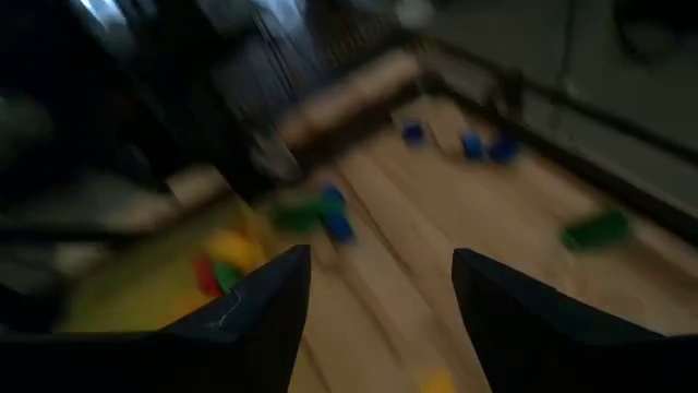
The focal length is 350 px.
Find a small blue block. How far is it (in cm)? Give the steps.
Position in the image: (338, 227)
Edge pixels: (331, 214), (344, 241)
Size in pixels = sqrt((344 - 331)**2 + (241 - 214)**2) = 30 px
Real size ~ 4.1 cm
Distance from the camera = focal length * real size / size in pixels = 350 * 4.1 / 30 = 47.8 cm
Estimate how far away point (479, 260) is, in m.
0.09
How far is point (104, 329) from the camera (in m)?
0.48
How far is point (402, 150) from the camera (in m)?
0.56
